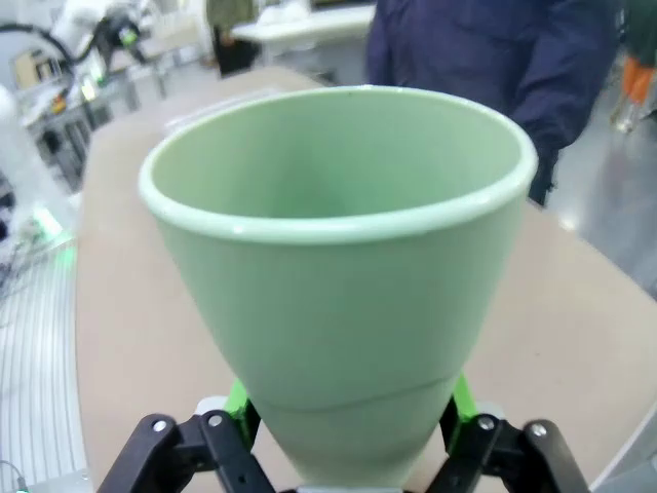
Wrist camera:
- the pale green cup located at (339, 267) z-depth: 5 cm.
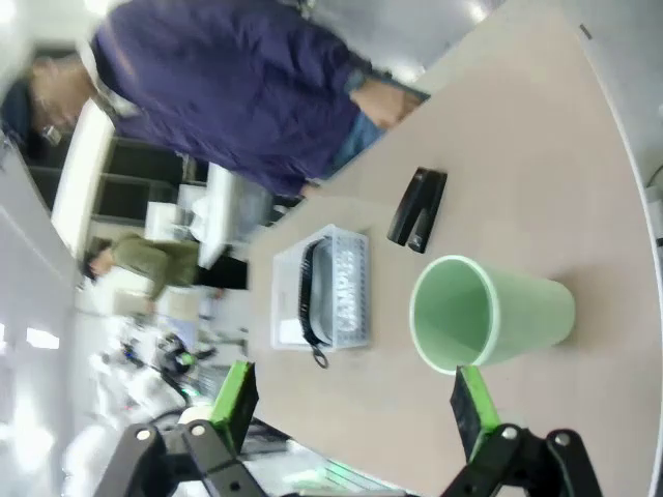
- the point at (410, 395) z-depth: 52 cm.
